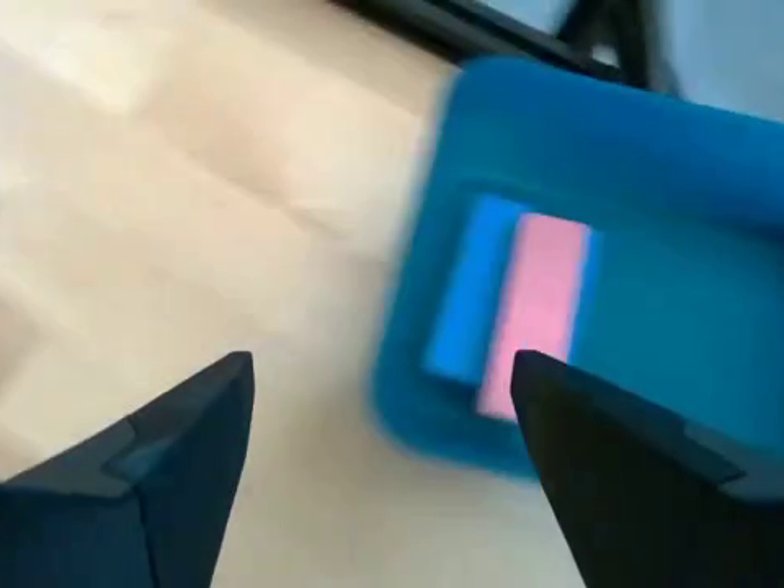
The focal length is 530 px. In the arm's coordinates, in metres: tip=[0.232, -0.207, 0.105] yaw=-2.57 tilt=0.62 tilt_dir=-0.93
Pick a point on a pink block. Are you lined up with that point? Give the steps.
Pink block: at (546, 302)
Where the gripper would land if lowered straight down: (374, 409)
Error right in the picture ~ 0.060 m
Error up in the picture ~ 0.035 m
Picture right, in the arm's axes = (cos(yaw), sin(yaw)) = (cos(-2.57), sin(-2.57)) = (-0.841, -0.541)
Picture up, in the arm's axes = (-sin(yaw), cos(yaw)) = (0.541, -0.841)
Move = error right * picture right + error up * picture up = 0.060 * (-0.841, -0.541) + 0.035 * (0.541, -0.841) = (-0.032, -0.062) m
Goal = tip + move = (0.232, -0.207) + (-0.032, -0.062) = (0.200, -0.269) m
Length of the move = sqrt((-0.032)**2 + (-0.062)**2) = 0.070 m
Lined up (within 0.02 m)? 0.070 >= 0.02, so no
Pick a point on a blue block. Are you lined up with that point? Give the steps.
Blue block: at (466, 302)
Where the gripper would land if lowered straight down: (374, 409)
Error right in the picture ~ 0.035 m
Error up in the picture ~ 0.038 m
Picture right, in the arm's axes = (cos(yaw), sin(yaw)) = (cos(-2.57), sin(-2.57)) = (-0.841, -0.541)
Picture up, in the arm's axes = (-sin(yaw), cos(yaw)) = (0.541, -0.841)
Move = error right * picture right + error up * picture up = 0.035 * (-0.841, -0.541) + 0.038 * (0.541, -0.841) = (-0.009, -0.051) m
Goal = tip + move = (0.232, -0.207) + (-0.009, -0.051) = (0.223, -0.258) m
Length of the move = sqrt((-0.009)**2 + (-0.051)**2) = 0.052 m
Lined up (within 0.02 m)? 0.052 >= 0.02, so no
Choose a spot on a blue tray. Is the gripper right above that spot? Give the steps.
Blue tray: at (724, 147)
Where the gripper would land if lowered straight down: (374, 409)
Error right in the picture ~ 0.119 m
Error up in the picture ~ 0.084 m
Picture right, in the arm's axes = (cos(yaw), sin(yaw)) = (cos(-2.57), sin(-2.57)) = (-0.841, -0.541)
Picture up, in the arm's axes = (-sin(yaw), cos(yaw)) = (0.541, -0.841)
Move = error right * picture right + error up * picture up = 0.119 * (-0.841, -0.541) + 0.084 * (0.541, -0.841) = (-0.055, -0.135) m
Goal = tip + move = (0.232, -0.207) + (-0.055, -0.135) = (0.177, -0.342) m
Length of the move = sqrt((-0.055)**2 + (-0.135)**2) = 0.146 m
Lined up (within 0.02 m)? 0.146 >= 0.02, so no
